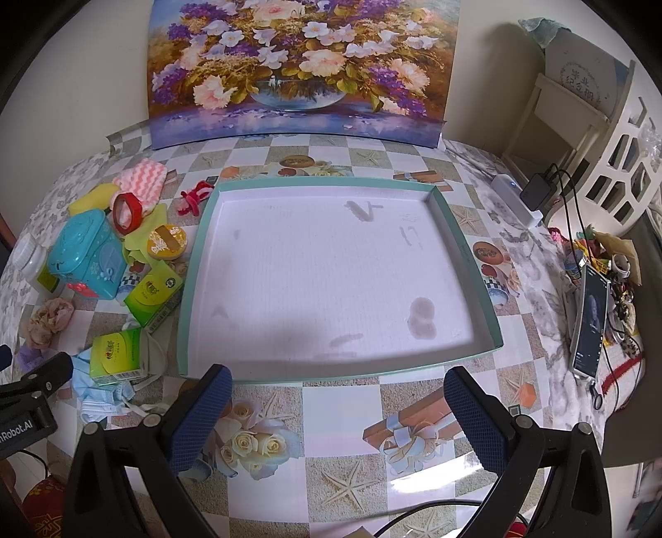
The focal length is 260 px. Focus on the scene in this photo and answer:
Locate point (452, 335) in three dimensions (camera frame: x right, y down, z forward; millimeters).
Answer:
(118, 45, 234)

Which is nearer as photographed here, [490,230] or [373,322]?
[373,322]

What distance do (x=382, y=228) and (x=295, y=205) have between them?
11.0 centimetres

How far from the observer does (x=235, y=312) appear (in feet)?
0.73

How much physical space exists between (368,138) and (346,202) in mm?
205

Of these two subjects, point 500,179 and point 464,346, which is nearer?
point 464,346

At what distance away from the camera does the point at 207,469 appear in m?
0.15

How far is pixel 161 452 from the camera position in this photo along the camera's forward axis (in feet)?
0.15

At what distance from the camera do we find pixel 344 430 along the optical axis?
18.6 cm

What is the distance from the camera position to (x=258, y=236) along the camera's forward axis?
269 mm

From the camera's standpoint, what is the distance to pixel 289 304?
234 millimetres

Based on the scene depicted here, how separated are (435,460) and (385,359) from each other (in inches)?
4.26

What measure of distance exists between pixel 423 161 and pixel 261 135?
30.1 centimetres

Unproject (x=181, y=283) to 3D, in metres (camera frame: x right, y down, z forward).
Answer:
(-0.149, -0.007, 0.212)

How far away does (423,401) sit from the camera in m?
0.20

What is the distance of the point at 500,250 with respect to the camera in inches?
12.08

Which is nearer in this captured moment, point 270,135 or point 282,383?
point 282,383

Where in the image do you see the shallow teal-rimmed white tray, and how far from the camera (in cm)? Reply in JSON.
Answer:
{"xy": [472, 265], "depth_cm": 25.3}
